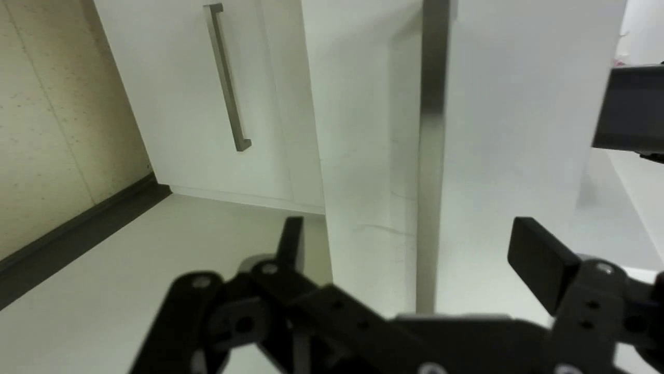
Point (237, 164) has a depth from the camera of 75.6cm.
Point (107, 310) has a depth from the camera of 60.0cm.
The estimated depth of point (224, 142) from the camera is 74.1cm.
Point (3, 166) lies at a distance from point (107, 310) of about 39.4cm.
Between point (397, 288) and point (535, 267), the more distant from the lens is point (397, 288).
